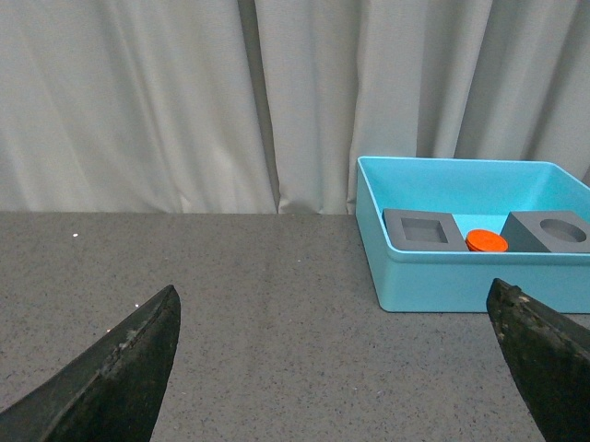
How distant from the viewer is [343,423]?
333mm

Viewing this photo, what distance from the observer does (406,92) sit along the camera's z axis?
51.2cm

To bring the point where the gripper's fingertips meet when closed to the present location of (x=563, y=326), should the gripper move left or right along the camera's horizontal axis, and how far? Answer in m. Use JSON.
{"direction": "right", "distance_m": 0.047}

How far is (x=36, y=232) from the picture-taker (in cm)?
56.3

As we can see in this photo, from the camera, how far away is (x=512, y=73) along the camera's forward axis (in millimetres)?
525

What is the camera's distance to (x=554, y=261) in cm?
39.2

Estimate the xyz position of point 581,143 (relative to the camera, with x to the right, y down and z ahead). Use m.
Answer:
(0.458, -0.133, 0.583)

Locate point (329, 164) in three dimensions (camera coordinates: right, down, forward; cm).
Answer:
(5.6, -10.0, 59.4)

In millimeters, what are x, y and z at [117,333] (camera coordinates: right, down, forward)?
(-37, 22, 77)

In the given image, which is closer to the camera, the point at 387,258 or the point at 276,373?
the point at 276,373

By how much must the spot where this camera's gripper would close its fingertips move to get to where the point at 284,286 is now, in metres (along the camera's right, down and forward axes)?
(-0.024, 0.060, 0.379)

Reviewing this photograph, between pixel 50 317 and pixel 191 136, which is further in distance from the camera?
pixel 191 136

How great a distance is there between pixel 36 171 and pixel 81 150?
0.092 m

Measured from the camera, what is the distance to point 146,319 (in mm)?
81

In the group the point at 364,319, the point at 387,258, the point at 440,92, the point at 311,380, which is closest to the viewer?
the point at 311,380

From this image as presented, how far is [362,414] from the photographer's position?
0.340 meters

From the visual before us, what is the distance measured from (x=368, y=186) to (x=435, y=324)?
194 millimetres

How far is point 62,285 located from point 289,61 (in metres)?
0.411

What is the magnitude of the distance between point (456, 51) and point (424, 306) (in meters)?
0.343

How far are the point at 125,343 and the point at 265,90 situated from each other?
47.2 centimetres

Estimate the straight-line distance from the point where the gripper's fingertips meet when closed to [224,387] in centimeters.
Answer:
30.4

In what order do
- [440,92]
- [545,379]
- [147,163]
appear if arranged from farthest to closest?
[147,163]
[440,92]
[545,379]

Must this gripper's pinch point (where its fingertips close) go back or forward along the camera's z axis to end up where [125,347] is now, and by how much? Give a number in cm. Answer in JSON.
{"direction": "back", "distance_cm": 2.9}

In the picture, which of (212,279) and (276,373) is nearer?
(276,373)

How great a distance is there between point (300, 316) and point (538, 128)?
1.684 ft

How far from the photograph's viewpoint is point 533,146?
62.6cm

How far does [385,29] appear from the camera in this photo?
459 millimetres
